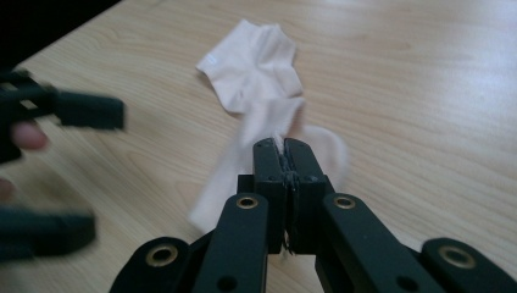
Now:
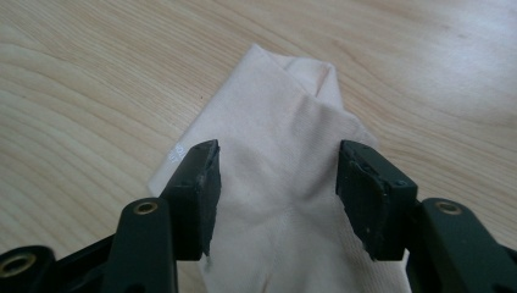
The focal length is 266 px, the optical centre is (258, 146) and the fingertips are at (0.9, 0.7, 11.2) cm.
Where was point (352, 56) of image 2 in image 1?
[291, 23]
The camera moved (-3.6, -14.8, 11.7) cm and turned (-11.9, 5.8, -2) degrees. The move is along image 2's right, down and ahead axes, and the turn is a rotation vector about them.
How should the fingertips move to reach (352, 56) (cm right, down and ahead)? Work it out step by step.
Match in image 1: (291, 23)
Lens distortion: small
Corrected for the turn = (291, 23) rotated by (11.9, -5.8, 2) degrees = (272, -50)
Parallax in y = -50 - 56 = -106 px
Pixels from centre = -50 - 146 = -196 px
Depth = (focal length · move down - pixels from centre · move ahead) / parallax = (266 · (-14.8) - (-196) · 11.7) / (-106) = (-3936.8 - (-2293.2)) / (-106) = -1643.6 / (-106) = 15.5 cm
Right of the camera = (x - centre x) · depth / focal length = (352 - 258) · 15.5 / 266 = 5.5 cm
Down from the camera = (y - centre y) · depth / focal length = (56 - 146) · 15.5 / 266 = -5.2 cm
Offset = (right, down, depth) - fingertips = (5.5, -5.2, 15.5) - (0.9, 0.7, 11.2) = (4.6, -5.9, 4.3) cm
Between the fingers? no
